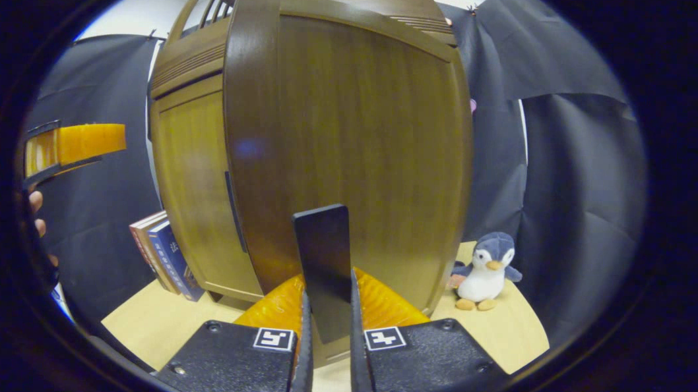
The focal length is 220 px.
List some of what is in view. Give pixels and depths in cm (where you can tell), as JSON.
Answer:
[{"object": "toy penguin", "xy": [487, 270], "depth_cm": 38.4}, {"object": "light wooden floor", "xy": [157, 327]}]

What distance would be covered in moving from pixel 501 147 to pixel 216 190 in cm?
108.4

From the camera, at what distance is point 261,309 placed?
0.275 feet

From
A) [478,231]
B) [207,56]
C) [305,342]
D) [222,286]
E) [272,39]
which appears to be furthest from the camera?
[478,231]

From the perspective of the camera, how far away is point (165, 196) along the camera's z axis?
0.305m

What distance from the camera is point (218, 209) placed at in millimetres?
305

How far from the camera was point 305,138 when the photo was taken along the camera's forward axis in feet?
0.419

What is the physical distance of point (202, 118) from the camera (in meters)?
0.248

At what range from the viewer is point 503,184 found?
82.9cm

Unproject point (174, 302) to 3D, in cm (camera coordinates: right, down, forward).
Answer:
(-52.6, 38.7, 40.4)

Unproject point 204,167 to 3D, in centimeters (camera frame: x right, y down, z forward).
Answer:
(-23.0, -5.1, 27.8)

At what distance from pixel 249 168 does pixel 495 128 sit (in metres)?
1.043

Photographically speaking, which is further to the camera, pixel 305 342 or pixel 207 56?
pixel 207 56

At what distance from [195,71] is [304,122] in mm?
285

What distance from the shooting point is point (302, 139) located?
12.7 centimetres

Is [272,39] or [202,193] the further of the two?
[202,193]

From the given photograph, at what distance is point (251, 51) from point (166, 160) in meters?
0.339

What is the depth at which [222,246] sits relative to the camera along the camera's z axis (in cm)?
33.4
